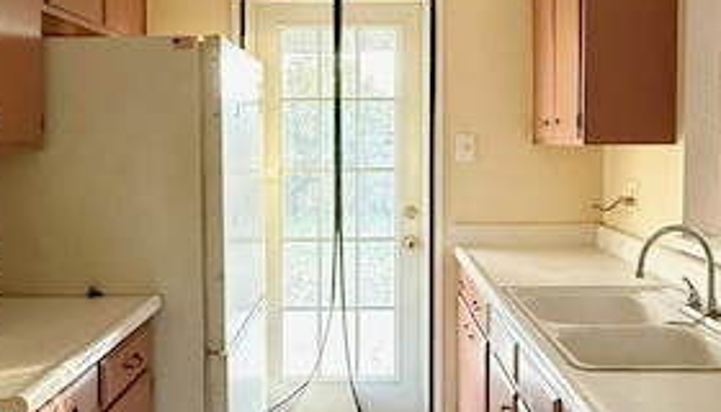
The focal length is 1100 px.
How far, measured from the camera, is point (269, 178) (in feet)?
15.6

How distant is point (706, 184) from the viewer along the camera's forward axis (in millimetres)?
3565

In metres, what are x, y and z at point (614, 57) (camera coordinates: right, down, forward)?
(0.85, -0.49, 3.72)

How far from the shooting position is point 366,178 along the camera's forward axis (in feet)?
15.7

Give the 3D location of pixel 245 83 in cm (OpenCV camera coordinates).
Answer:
(-39, -41, 377)

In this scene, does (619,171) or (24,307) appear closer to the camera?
(24,307)

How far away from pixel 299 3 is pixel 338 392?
66.2 inches

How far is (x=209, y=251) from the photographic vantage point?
330 centimetres

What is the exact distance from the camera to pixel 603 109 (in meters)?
3.72

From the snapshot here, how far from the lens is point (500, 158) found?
4.67m

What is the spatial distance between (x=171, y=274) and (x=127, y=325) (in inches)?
16.5

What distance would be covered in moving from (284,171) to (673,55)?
1753mm

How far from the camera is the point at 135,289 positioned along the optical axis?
3270mm

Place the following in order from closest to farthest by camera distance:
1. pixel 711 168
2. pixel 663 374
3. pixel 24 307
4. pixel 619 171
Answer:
1. pixel 663 374
2. pixel 24 307
3. pixel 711 168
4. pixel 619 171

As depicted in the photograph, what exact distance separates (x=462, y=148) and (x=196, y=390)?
6.03ft

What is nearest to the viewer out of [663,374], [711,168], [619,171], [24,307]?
[663,374]

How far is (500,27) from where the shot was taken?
4.68 m

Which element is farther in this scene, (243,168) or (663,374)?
(243,168)

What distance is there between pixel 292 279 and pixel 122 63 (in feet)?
5.75

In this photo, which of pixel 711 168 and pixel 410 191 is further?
pixel 410 191

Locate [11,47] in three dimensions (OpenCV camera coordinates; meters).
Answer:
(-0.91, -0.41, 2.94)

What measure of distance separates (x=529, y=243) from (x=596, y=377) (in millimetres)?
2657

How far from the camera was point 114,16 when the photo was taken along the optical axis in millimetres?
4064
